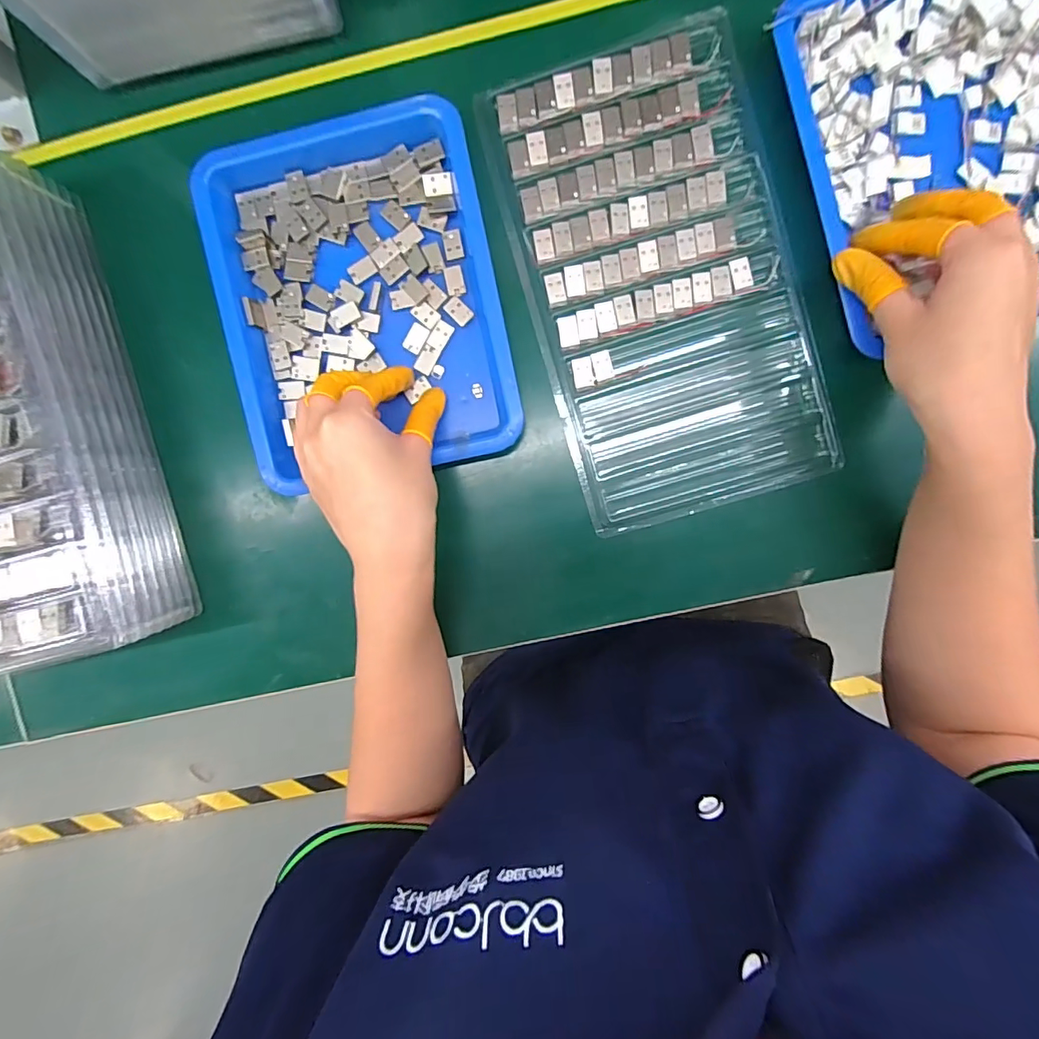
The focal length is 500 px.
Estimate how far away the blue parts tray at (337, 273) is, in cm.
31.8
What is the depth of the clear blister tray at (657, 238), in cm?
31.9
